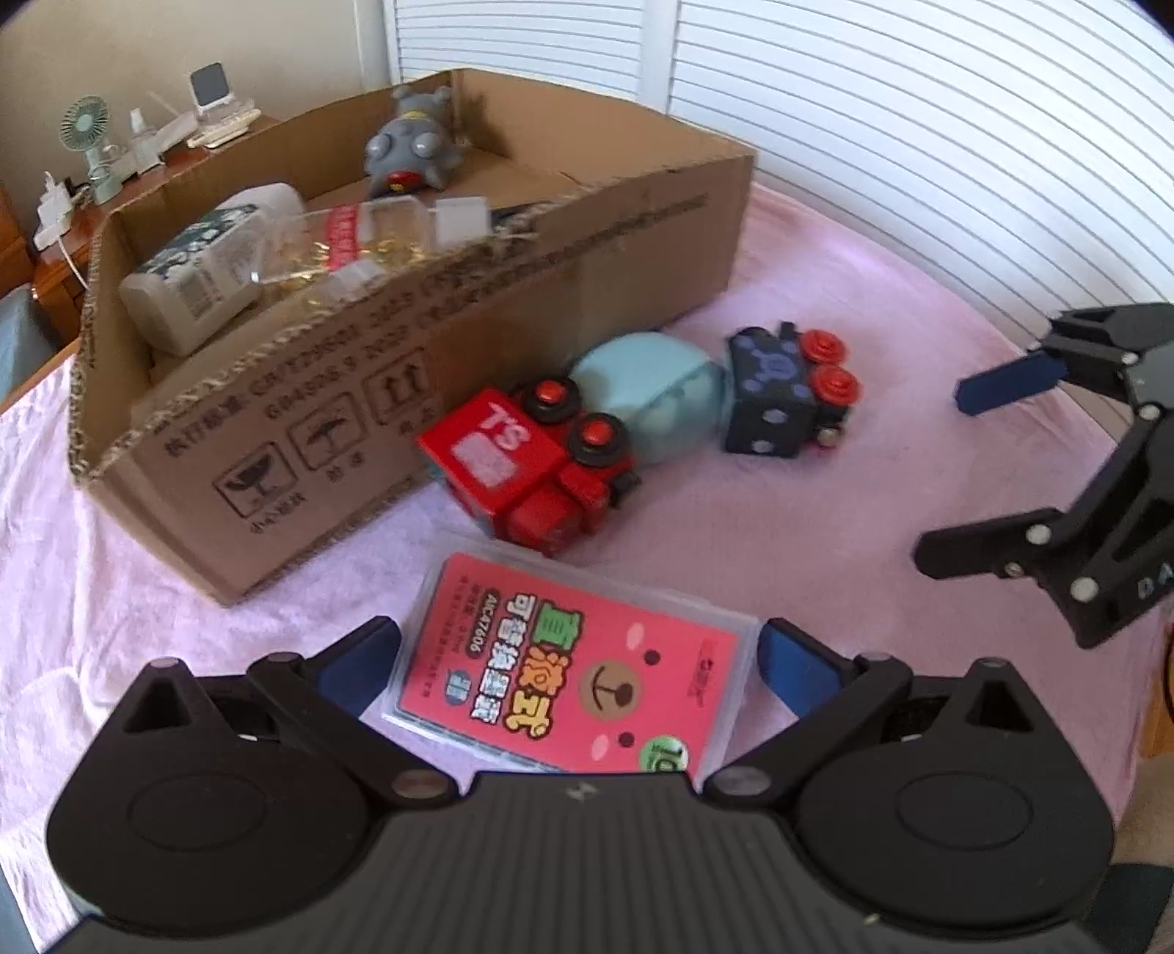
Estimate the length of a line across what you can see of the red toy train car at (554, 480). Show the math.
Real span ≈ 5.4 cm
Opposite edges: (484, 390), (594, 531)
Apparent span = √((594 − 484)² + (531 − 390)²) = 179 px
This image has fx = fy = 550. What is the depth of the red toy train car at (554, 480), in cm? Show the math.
Depth = focal length × real span / apparent span = 550 × 5.4 / 179 = 16.6 cm
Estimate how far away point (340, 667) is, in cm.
10.3
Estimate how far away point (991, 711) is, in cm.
7.1
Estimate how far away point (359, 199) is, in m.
0.282
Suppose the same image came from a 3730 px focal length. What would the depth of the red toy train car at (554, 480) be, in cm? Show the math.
Depth = focal length × real span / apparent span = 3730 × 5.4 / 179 = 112.5 cm
